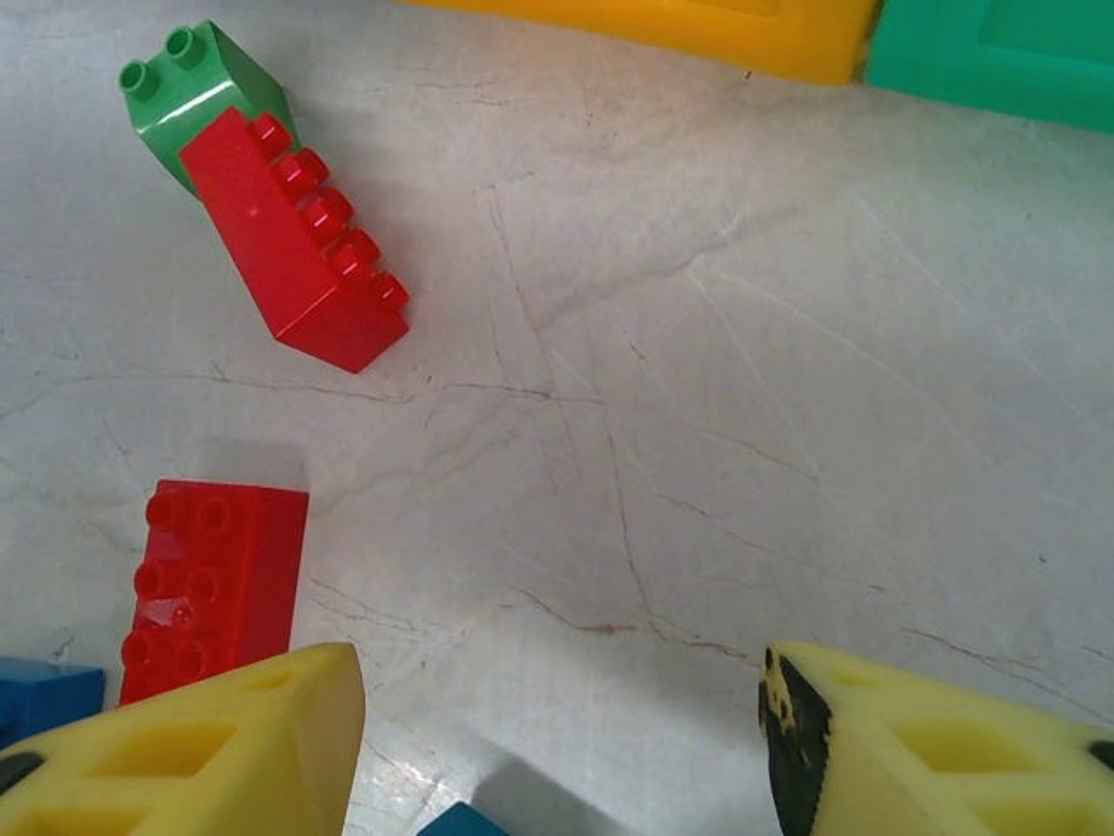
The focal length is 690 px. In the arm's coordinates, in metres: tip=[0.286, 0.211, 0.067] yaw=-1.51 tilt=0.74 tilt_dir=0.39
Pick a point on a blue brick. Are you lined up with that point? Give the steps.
Blue brick: at (44, 697)
Going straight down, the gripper lands at: (633, 644)
Error right in the picture ≈ -0.149 m
Error up in the picture ≈ -0.014 m
Picture right, in the arm's axes = (cos(yaw), sin(yaw)) = (cos(-1.51), sin(-1.51)) = (0.061, -0.998)
Picture up, in the arm's axes = (-sin(yaw), cos(yaw)) = (0.998, 0.061)
Move = error right × picture right + error up × picture up = -0.149 × (0.061, -0.998) + (-0.014) × (0.998, 0.061) = (-0.023, 0.148) m
Goal = tip + move = (0.286, 0.211) + (-0.023, 0.148) = (0.263, 0.359) m
Length of the move = √((-0.023)² + 0.148²) = 0.150 m
Lined up (within 0.02 m)? 0.150 ≥ 0.02, so no
